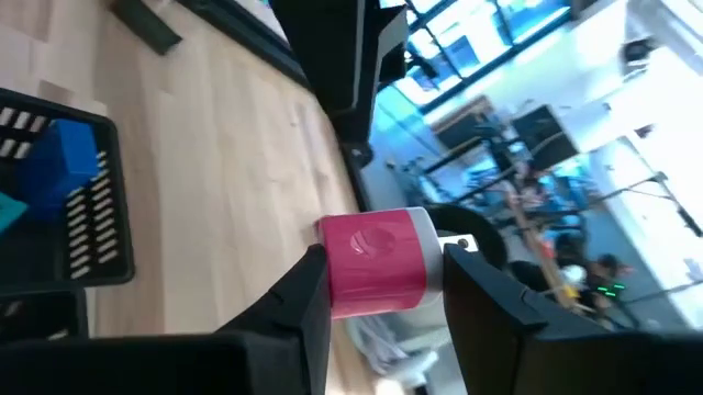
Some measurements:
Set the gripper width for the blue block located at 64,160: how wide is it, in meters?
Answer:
0.056 metres
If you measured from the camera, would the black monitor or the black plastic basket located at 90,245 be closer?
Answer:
the black plastic basket
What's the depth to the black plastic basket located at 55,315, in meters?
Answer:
0.166 metres
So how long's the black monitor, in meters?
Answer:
0.512 metres
